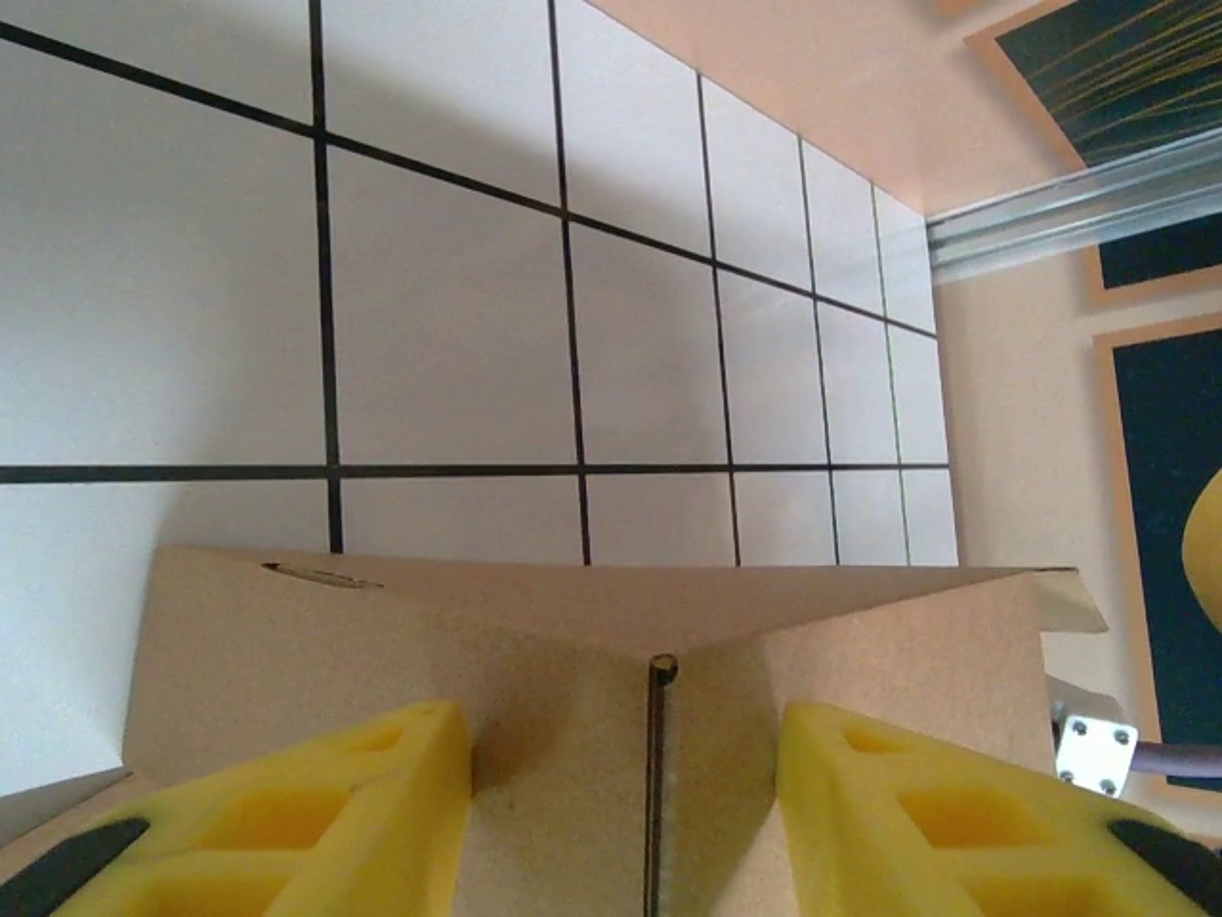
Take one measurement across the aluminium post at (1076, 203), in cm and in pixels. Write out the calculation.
Physical size ~ 5.2 cm
Endpoints: (1069, 176), (1087, 244)
Size in pixels = sqrt((1087 - 1069)**2 + (244 - 176)**2) = 70 px
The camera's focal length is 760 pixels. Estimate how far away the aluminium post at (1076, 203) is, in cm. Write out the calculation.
Depth = focal length * physical size / size in pixels = 760 * 5.2 / 70 = 56.5 cm
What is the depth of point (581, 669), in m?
0.08
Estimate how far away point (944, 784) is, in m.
0.07
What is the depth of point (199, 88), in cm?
19.8
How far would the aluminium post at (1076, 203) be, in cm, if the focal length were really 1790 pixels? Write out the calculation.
Depth = focal length * physical size / size in pixels = 1790 * 5.2 / 70 = 133.0 cm
